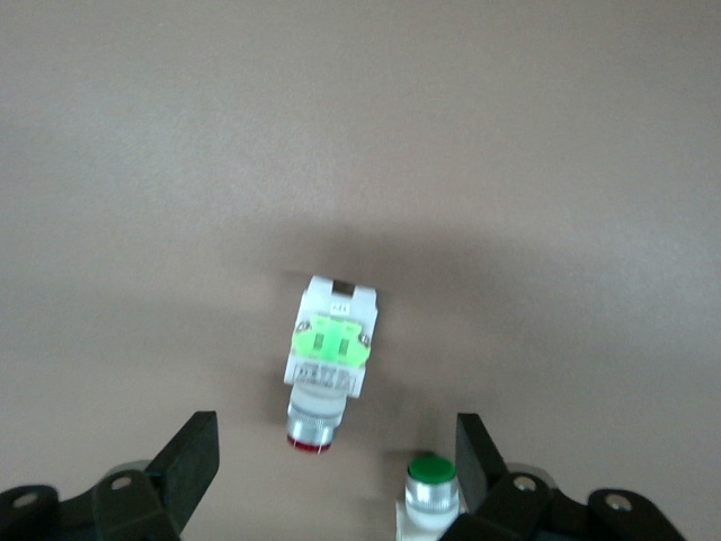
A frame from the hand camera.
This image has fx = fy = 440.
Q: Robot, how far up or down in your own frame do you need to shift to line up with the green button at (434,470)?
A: Looks like 4.6 cm down.
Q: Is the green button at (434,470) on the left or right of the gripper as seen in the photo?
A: Pretty sure it's right.
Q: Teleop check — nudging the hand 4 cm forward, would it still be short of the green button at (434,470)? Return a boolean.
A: true
